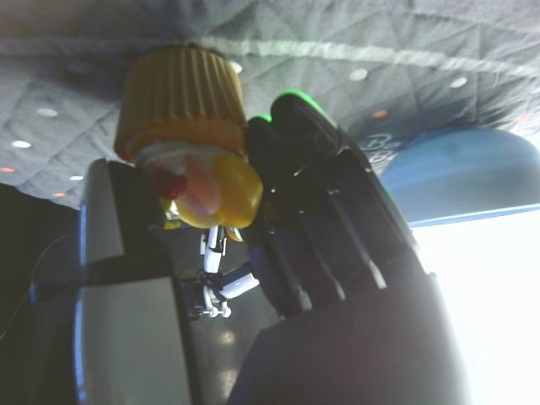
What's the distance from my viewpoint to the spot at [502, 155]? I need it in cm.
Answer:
The depth is 16.3 cm.
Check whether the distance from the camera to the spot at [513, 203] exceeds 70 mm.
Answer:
yes
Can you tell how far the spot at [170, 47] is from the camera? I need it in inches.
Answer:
About 3.9 in from the camera.
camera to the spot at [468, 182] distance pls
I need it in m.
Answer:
The spot at [468, 182] sits about 0.162 m away.
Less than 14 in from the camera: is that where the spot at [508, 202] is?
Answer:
yes
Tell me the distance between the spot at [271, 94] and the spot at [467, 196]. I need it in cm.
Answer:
I get 13.2 cm.
